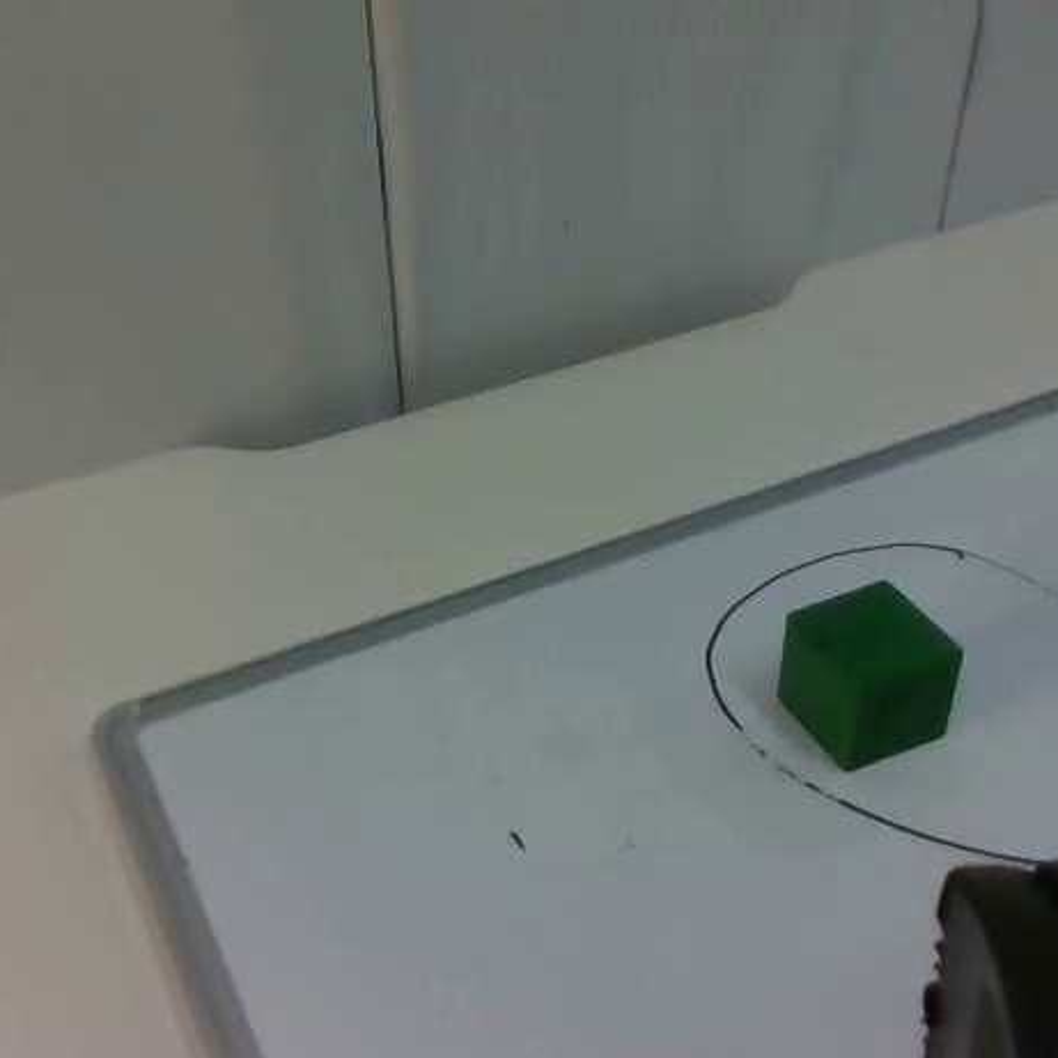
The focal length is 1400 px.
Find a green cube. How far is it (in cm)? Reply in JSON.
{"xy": [870, 671], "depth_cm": 54.9}
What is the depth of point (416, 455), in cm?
77.3
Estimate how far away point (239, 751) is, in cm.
59.5
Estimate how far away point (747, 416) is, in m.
0.791
